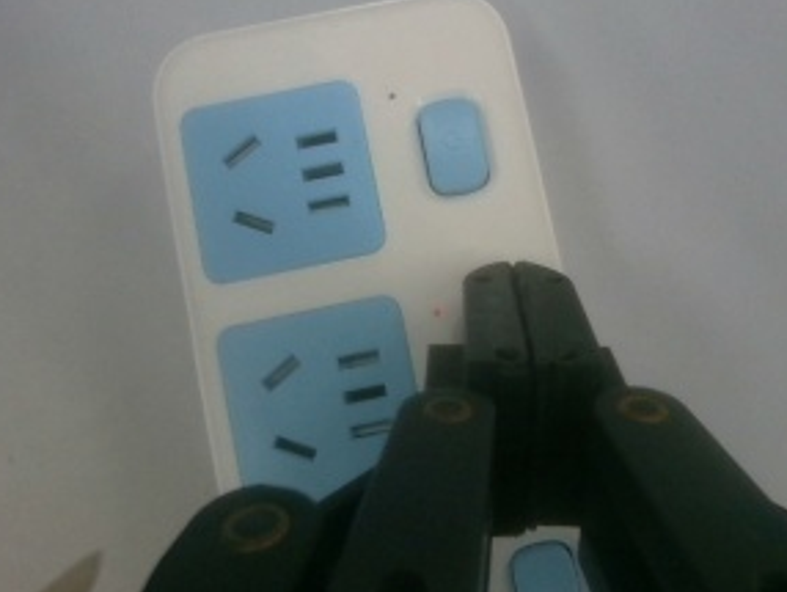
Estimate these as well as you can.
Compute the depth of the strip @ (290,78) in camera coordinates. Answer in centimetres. around 11.4 centimetres
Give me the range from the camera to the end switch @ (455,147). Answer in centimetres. around 11.2 centimetres
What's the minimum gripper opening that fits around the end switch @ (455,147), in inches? around 0.4 inches
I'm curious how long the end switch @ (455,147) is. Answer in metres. around 0.018 metres
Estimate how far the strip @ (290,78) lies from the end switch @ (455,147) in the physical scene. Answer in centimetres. around 3.4 centimetres
